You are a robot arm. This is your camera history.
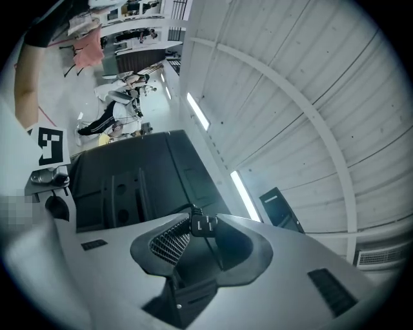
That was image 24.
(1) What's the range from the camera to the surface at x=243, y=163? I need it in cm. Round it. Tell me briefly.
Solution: 190 cm, roughly.
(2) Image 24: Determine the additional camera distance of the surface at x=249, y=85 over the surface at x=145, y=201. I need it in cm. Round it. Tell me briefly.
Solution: About 99 cm further away.
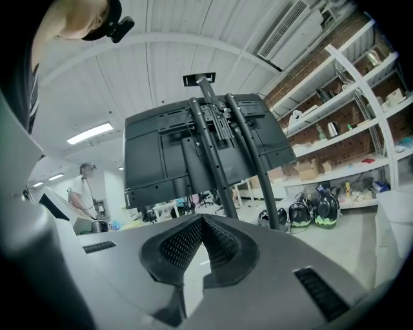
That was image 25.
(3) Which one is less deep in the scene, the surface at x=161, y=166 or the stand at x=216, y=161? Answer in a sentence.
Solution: It's the stand at x=216, y=161.
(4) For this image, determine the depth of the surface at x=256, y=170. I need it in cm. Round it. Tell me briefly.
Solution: About 45 cm from the camera.
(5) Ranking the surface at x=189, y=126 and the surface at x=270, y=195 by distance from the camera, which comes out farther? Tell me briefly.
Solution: The surface at x=189, y=126.
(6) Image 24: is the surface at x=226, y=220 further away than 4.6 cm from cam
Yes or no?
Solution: Yes
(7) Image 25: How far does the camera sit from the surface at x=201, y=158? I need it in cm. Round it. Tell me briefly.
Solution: Roughly 50 cm from the viewpoint.
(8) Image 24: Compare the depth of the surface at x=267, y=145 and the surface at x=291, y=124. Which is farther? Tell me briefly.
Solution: The surface at x=267, y=145, by depth.
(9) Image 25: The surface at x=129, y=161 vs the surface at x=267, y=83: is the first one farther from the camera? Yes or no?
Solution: No
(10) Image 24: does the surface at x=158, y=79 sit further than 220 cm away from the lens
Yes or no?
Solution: Yes
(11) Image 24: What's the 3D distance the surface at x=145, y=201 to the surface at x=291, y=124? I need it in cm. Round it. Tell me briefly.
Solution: Around 149 cm, point to point.
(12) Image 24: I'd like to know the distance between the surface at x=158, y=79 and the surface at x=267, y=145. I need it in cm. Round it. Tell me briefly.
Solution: approx 794 cm
